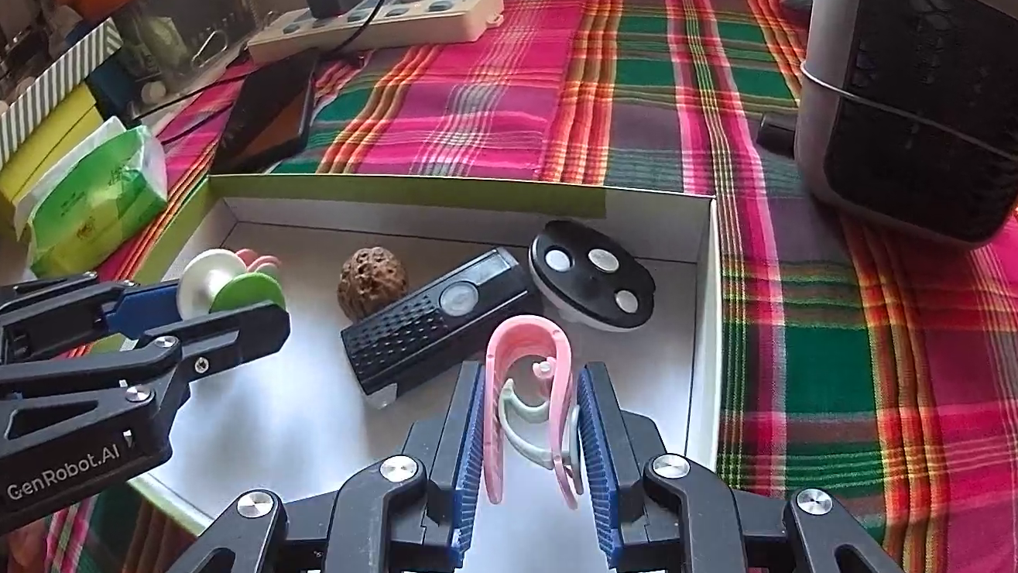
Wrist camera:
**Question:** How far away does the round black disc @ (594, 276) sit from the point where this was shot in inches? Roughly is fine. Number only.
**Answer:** 6

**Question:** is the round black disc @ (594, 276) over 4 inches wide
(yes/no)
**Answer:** no

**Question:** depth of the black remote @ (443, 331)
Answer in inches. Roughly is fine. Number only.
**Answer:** 6

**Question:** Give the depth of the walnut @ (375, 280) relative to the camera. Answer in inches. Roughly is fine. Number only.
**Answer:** 6

